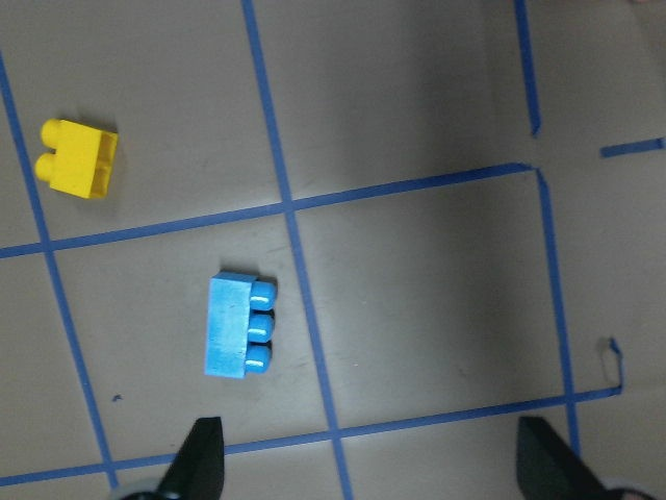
Operator: Supposing the image were spun a quarter turn twice, would the longer light-blue studded plastic brick at 239,330 lie to the left or right of the yellow block at 79,167?
Options: left | right
Robot: left
Operator: If this photo were flipped vertically, would the longer light-blue studded plastic brick at 239,330 appear on the left or right side of the gripper?
Options: left | right
Robot: left
Operator: Trimming the picture strip by strip from its bottom, does the longer light-blue studded plastic brick at 239,330 survive longer than the yellow block at 79,167?
Options: yes | no
Robot: no
